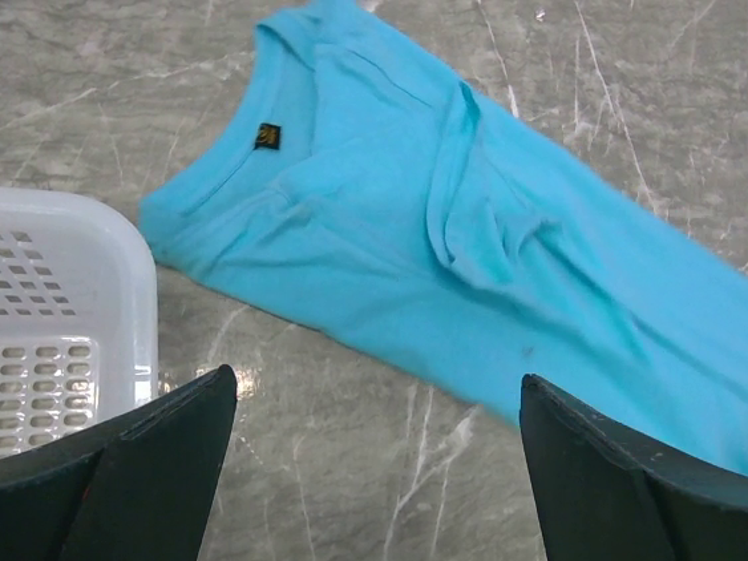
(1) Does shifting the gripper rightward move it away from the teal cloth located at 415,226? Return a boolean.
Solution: False
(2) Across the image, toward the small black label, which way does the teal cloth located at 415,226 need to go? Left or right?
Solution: Left
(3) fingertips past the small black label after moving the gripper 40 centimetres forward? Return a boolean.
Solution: True
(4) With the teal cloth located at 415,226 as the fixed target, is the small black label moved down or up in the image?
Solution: Down
